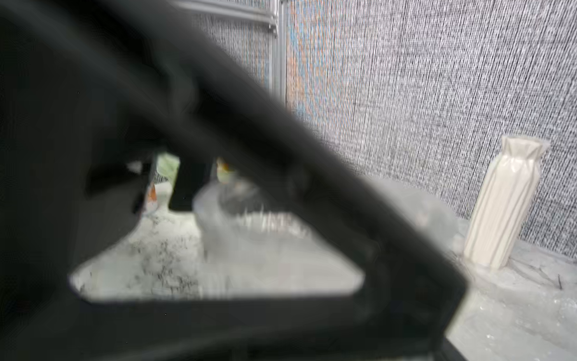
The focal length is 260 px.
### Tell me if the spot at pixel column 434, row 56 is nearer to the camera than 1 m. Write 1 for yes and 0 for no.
1

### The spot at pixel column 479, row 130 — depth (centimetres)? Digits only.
51.0

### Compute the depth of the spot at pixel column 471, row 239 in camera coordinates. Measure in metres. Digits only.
0.418

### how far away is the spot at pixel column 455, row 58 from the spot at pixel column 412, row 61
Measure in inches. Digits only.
3.4

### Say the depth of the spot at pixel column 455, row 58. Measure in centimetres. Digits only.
52.0

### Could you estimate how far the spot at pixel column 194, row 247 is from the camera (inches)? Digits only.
17.6

